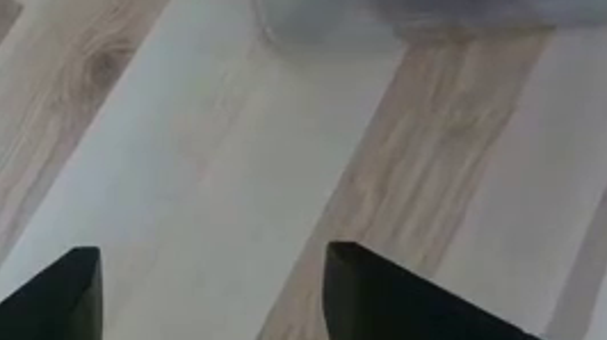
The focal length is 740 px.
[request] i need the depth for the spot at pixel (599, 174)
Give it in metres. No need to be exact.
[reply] Depth: 0.31 m.
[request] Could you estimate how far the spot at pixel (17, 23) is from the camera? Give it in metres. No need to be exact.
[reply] 0.25 m, roughly.
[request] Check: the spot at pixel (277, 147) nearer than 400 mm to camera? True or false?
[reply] true
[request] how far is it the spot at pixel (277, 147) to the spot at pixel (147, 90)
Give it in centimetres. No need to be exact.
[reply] Straight line: 5 cm.
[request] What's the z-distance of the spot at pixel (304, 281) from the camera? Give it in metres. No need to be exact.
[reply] The camera is 0.27 m from the spot at pixel (304, 281).
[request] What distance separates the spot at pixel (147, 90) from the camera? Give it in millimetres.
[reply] 263 mm, roughly.
